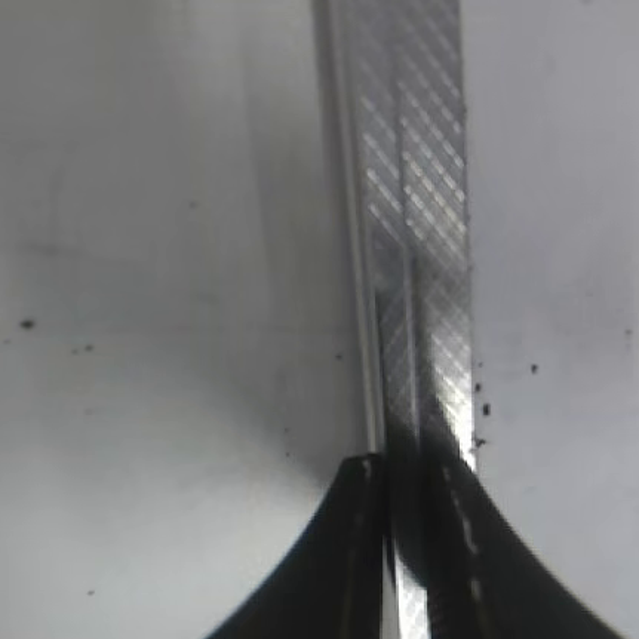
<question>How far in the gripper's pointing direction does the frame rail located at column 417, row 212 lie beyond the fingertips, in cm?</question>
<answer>0.7</answer>
